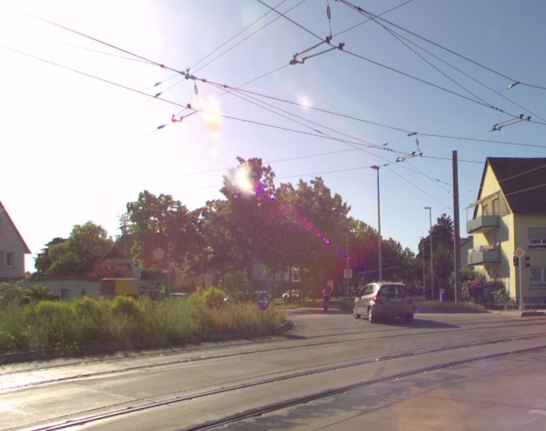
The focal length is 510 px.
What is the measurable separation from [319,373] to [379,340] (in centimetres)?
490

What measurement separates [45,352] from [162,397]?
231 inches

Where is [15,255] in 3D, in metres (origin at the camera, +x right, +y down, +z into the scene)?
(-21.75, 3.90, 50.50)

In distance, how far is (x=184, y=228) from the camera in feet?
169

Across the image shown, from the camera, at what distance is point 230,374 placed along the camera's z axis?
8.89m

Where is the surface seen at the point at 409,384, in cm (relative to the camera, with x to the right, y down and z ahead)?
(209, 254, 729)

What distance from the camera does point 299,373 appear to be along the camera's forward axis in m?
8.66

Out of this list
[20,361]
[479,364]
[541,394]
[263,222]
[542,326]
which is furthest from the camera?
[263,222]

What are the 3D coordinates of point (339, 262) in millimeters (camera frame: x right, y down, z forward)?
(9145, 6053, 66501)

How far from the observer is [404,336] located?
13.7 metres

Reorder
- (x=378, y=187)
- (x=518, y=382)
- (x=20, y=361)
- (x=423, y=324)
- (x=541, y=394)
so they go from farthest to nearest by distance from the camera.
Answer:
(x=378, y=187) → (x=423, y=324) → (x=20, y=361) → (x=518, y=382) → (x=541, y=394)

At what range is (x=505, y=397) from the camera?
20.0 ft

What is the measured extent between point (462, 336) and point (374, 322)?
17.5 ft

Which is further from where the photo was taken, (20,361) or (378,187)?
(378,187)

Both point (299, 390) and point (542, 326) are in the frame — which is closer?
point (299, 390)

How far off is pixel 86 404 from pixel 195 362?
10.9 ft

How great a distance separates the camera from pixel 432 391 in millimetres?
6579

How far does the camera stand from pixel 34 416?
263 inches

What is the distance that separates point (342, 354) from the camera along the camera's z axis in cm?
1054

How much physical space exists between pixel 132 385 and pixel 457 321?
12.9 metres

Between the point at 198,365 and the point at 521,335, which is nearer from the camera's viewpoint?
the point at 198,365

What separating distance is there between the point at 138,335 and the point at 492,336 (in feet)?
30.3

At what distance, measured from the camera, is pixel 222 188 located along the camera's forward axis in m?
48.5
